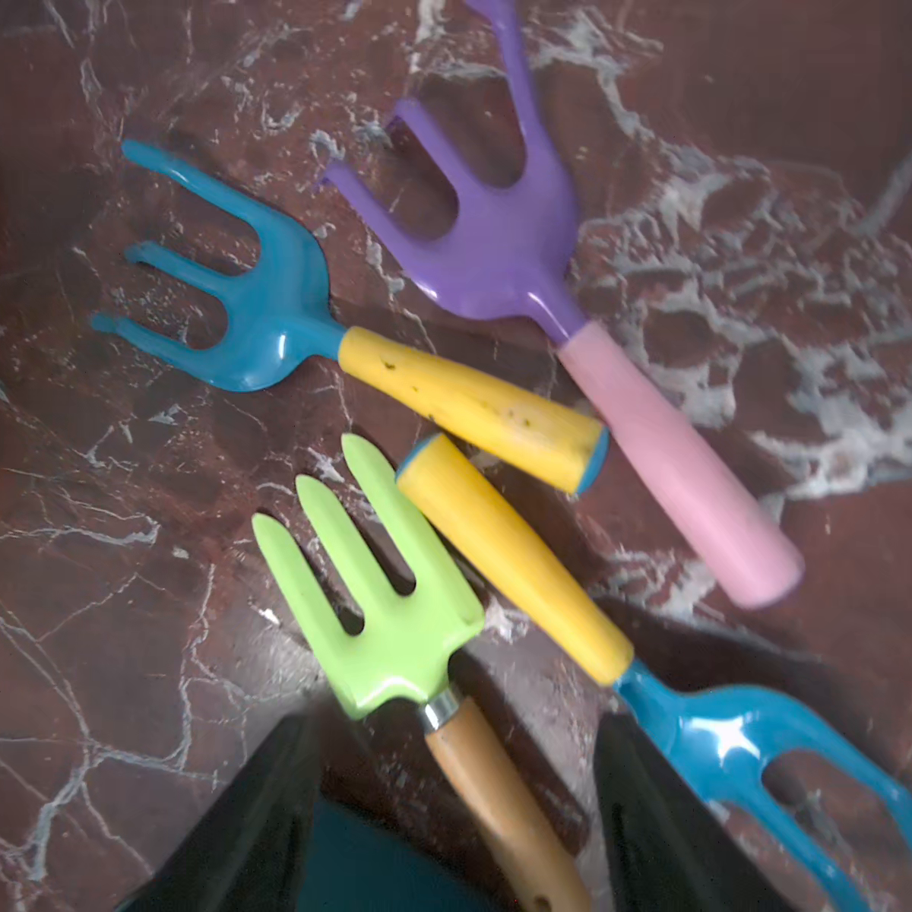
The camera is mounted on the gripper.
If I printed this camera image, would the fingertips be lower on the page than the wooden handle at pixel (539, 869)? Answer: No.
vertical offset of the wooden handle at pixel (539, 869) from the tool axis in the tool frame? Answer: Shift 11.6 cm down to line up.
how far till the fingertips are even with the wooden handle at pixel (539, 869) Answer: 3.7 cm from the fingertips.
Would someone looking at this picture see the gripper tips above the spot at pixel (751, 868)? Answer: Yes.
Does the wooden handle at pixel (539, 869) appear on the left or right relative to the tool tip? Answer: Pretty sure it's right.
